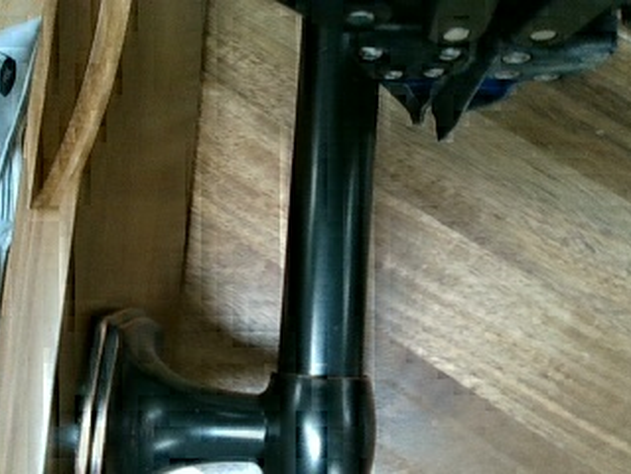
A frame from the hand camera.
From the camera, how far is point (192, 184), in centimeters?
Around 21.9cm.

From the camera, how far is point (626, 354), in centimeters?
Around 20.6cm.

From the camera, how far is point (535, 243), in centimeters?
Around 21.1cm.

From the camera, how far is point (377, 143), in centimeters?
Around 21.5cm.

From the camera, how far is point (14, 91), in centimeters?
Around 16.4cm.

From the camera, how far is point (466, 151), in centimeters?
Around 21.5cm.

